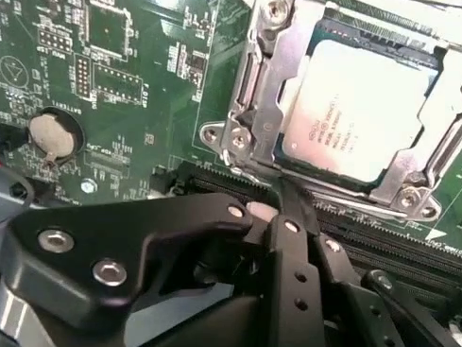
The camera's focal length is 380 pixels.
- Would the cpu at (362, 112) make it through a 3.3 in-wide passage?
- yep
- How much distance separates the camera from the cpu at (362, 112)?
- 129 mm
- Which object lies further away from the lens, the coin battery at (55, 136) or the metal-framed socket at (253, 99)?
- the coin battery
